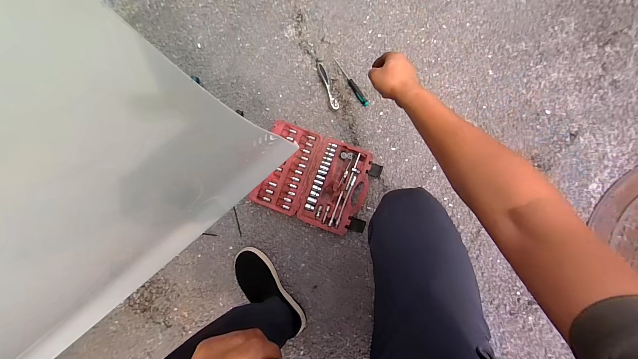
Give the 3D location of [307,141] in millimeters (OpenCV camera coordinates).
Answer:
(-34, -110, 804)

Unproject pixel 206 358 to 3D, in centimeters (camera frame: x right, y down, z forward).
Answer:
(-10.3, 16.4, 25.4)

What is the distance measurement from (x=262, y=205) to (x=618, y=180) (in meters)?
1.022

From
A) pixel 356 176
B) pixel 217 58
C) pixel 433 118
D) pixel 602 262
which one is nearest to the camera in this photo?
pixel 602 262

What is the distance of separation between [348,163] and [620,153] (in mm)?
768

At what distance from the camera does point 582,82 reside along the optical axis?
0.775 m

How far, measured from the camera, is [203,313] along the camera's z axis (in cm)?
83.7

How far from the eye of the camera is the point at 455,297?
506 millimetres

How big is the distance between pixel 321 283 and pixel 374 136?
1.499ft

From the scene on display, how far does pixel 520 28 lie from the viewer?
786 millimetres

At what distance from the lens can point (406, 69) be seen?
0.461m

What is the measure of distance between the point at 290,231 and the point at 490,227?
1.908 ft

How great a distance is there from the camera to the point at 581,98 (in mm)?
779

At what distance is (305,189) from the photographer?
79.6 cm

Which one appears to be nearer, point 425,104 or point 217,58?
point 425,104

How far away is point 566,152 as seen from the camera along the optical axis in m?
0.785

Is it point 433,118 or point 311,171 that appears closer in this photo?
point 433,118

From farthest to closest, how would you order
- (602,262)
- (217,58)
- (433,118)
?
(217,58)
(433,118)
(602,262)

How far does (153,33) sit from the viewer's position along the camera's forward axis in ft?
2.862

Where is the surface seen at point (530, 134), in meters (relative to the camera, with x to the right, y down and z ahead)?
(0.593, -0.127, 0.780)

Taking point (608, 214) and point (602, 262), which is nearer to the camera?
point (602, 262)

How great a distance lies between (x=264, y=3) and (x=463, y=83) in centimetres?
63.4

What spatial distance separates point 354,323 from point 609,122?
3.020 ft
